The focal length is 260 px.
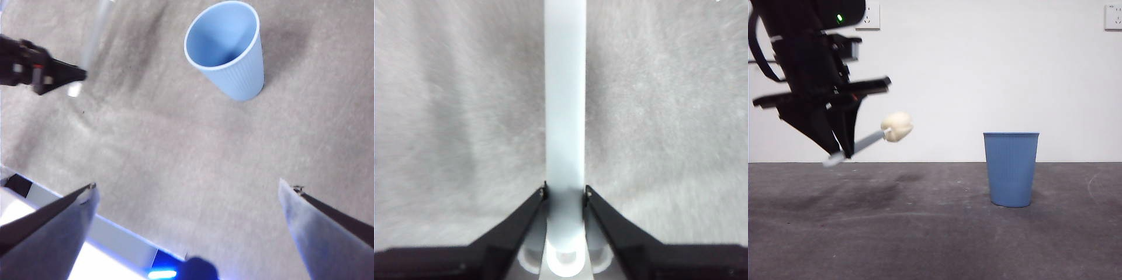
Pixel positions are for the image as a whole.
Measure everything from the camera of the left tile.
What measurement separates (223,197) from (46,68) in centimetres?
29.1

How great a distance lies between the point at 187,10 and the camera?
0.458 metres

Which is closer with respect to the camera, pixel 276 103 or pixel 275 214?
pixel 275 214

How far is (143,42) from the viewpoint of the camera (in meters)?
0.478

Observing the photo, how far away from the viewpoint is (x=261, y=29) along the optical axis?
0.387 meters

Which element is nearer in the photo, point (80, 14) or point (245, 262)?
point (245, 262)

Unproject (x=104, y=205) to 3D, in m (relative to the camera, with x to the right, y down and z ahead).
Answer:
(-0.136, 0.104, 0.413)

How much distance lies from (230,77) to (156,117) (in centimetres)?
16.9

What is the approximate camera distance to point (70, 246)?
10.2 centimetres

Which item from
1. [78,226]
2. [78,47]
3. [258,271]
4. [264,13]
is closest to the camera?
[78,226]

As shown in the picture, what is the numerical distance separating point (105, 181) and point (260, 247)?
255mm

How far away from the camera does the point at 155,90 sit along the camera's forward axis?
0.436 meters

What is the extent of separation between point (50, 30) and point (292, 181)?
0.622m

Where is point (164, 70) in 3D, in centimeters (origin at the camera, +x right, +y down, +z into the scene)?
(-4.5, -11.6, 44.1)

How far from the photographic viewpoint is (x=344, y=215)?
99 mm

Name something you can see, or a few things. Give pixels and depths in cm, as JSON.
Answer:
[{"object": "cup", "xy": [226, 49], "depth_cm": 35.4}]

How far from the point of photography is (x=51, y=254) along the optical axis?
0.091 m

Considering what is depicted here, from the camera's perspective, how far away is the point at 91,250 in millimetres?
402
